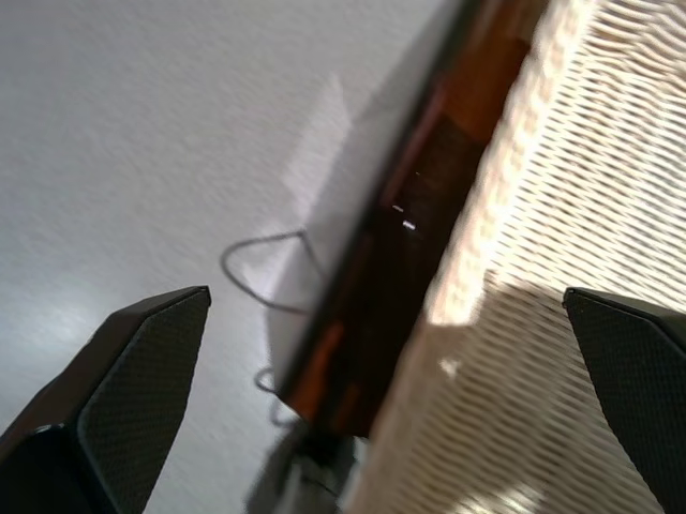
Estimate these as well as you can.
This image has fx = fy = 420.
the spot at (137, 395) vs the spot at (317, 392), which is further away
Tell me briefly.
It would be the spot at (317, 392).
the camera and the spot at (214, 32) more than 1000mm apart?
no
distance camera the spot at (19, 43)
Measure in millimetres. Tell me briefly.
The spot at (19, 43) sits about 530mm away.
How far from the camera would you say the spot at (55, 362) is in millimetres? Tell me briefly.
Its depth is about 514mm.
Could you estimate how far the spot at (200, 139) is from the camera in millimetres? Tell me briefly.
Estimated at 523mm.
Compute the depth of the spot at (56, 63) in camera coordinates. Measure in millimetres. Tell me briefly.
It's roughly 528mm from the lens.
